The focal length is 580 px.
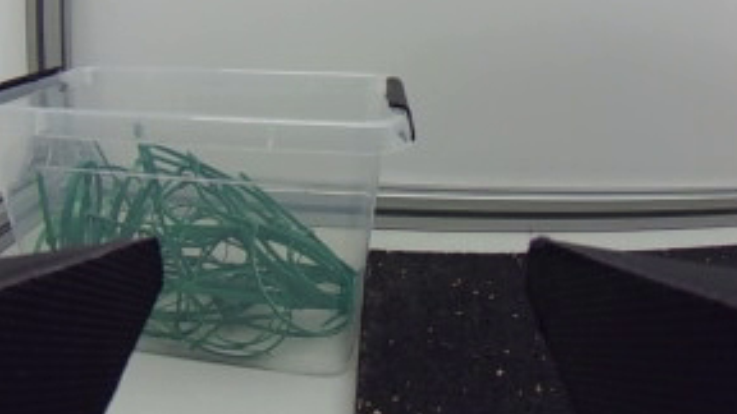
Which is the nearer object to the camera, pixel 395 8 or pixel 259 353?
pixel 259 353

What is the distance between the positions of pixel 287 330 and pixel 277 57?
0.349m

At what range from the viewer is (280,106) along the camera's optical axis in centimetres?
47.1

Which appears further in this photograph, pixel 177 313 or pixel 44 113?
pixel 177 313

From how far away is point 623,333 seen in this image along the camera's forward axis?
7.8 cm

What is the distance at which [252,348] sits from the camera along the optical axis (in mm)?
371

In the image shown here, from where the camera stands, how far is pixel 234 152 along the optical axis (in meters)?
0.304

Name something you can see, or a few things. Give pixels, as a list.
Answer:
- bin (198, 106)

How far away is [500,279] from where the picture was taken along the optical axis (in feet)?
1.594

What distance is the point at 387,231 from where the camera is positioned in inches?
24.00

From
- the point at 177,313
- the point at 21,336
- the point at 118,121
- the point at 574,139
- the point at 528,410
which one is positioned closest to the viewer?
the point at 21,336

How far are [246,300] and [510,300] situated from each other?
0.702 feet

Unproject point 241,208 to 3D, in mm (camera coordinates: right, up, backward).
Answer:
(-71, -2, -321)

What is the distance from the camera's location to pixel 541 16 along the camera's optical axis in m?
0.586

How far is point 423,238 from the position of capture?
23.41 inches

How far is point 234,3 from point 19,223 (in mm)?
353

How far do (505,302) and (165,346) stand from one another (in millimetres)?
257

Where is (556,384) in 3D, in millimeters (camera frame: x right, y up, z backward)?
(118, -116, -345)
